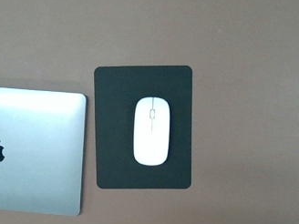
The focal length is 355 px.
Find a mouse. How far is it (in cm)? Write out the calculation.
Location: (152, 131)
Edges: (151, 97), (151, 165)
Size in the image = 165 - 97 = 68 px
Actual size ~ 11.3 cm
Depth = focal length * actual size / size in the image = 355 * 11.3 / 68 = 59.0 cm
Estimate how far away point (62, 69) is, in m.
0.592
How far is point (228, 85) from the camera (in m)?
0.587
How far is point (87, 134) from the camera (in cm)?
60.6
